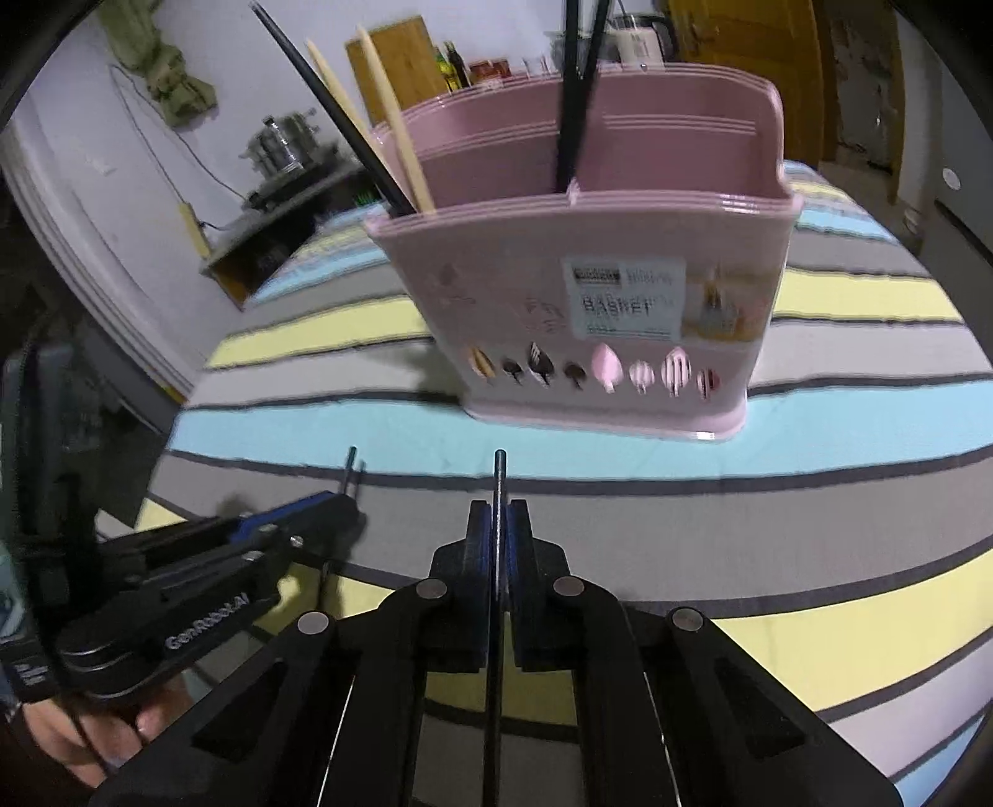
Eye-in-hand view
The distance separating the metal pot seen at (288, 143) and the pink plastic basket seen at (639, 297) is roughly 54.0 inches.
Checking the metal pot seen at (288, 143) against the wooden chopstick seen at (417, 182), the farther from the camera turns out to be the metal pot.
